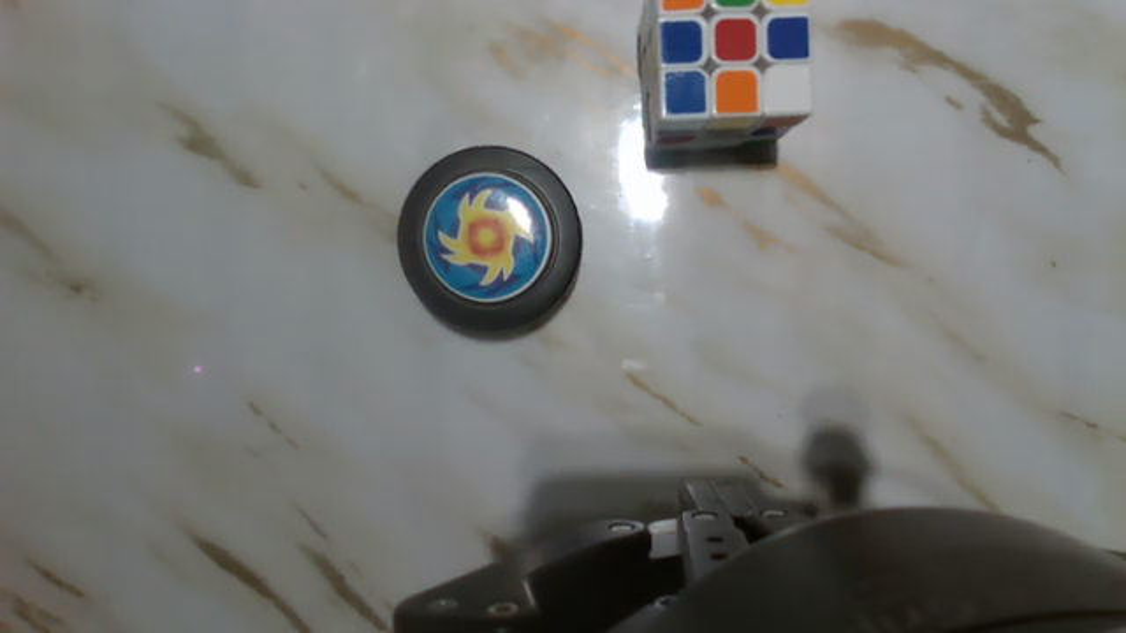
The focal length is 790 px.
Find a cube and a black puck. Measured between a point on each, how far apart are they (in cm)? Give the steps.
Cube: pixel (725, 62), depth ≈ 28.2 cm
Black puck: pixel (489, 229), depth ≈ 31.0 cm
Difference in the image plane ≈ 10.3 cm
Depth difference = 31.0 - 28.2 = 2.8 cm
Distance = √(difference in the image plane² + depth difference²) = √(10.3² + 2.8²) = 10.7 cm
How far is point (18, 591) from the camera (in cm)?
34.5
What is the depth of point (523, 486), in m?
0.34
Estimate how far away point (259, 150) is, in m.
0.34
